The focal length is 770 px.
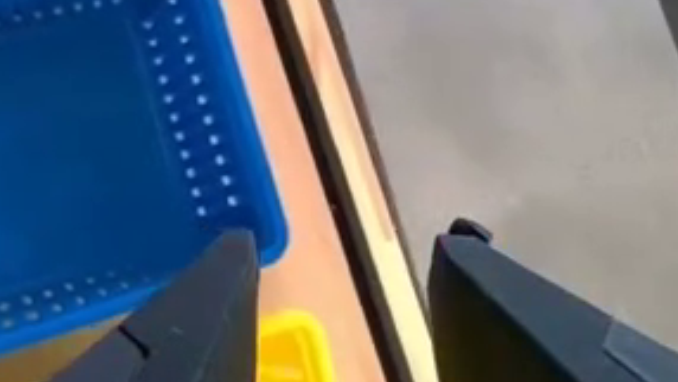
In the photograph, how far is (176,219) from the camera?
29.2 centimetres

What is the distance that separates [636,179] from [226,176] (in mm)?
1464

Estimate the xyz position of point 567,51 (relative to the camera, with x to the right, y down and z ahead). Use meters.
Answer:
(0.449, -0.279, 1.548)

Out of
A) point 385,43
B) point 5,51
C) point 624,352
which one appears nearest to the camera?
point 624,352

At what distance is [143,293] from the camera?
0.738ft

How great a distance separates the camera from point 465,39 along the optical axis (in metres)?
1.446

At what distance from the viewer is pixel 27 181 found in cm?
27.7

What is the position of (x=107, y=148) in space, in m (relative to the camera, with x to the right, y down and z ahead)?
(-0.088, -0.016, 0.287)

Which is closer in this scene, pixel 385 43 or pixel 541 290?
pixel 541 290

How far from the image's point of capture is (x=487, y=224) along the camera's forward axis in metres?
1.410

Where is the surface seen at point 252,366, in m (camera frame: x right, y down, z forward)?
(-0.011, 0.021, 0.093)

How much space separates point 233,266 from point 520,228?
1.394 m

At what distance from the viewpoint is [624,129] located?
62.43 inches

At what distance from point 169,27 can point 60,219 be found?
0.082 meters

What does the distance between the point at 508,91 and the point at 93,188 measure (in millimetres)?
1271

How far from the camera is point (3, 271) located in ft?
0.892

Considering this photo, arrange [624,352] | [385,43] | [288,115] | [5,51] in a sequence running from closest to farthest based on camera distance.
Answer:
[624,352] < [5,51] < [288,115] < [385,43]

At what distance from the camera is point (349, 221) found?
0.358 metres

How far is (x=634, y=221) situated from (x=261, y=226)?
1.447m

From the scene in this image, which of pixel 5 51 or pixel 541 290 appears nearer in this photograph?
pixel 541 290

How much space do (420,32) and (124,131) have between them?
1169 mm

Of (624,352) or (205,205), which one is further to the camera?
(205,205)

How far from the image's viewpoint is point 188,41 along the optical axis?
0.259 metres
